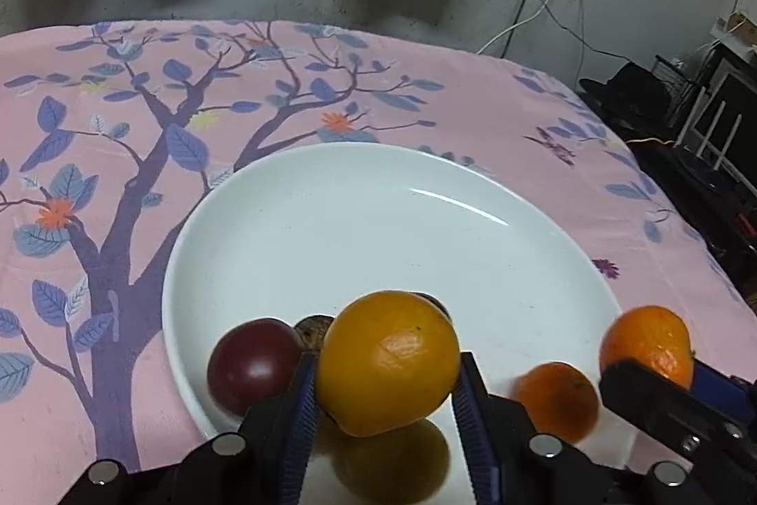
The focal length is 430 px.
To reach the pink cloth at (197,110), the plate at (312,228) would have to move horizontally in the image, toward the left.
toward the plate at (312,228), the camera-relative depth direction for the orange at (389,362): farther
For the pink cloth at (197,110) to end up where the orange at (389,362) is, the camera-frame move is 15 cm to the right, 14 cm down and 20 cm back.
